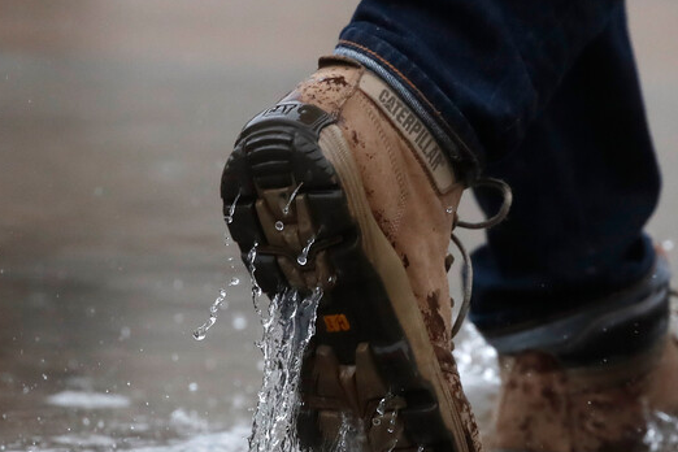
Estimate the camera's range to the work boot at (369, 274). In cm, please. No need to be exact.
144
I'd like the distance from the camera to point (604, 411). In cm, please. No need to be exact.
185
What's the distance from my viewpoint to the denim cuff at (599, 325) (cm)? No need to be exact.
181
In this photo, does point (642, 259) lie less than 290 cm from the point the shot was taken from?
yes
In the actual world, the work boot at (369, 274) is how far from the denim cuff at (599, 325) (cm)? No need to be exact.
41
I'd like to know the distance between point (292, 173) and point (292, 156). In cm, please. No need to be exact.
1
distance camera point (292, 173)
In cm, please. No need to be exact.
141
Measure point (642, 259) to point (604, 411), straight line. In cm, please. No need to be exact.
12
